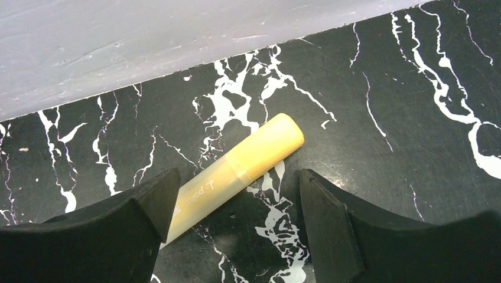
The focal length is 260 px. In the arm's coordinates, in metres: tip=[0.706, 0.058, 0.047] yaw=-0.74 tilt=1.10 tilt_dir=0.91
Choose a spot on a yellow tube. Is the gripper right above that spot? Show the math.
Yellow tube: at (277, 138)
Where the gripper would land: (237, 174)
Offset right in the image ~ 0.024 m
Offset up in the image ~ 0.020 m
Image right, in the arm's axes = (cos(yaw), sin(yaw)) = (cos(-0.74), sin(-0.74)) = (0.738, -0.674)
Image up, in the arm's axes = (-sin(yaw), cos(yaw)) = (0.674, 0.738)
Move = offset right * image right + offset up * image up = 0.024 * (0.738, -0.674) + 0.020 * (0.674, 0.738) = (0.031, -0.001) m
Goal = tip + move = (0.706, 0.058) + (0.031, -0.001) = (0.737, 0.057) m
Distance to move = sqrt(0.031**2 + (-0.001)**2) = 0.031 m
Lined up (within 0.02 m)? 0.031 >= 0.02, so no
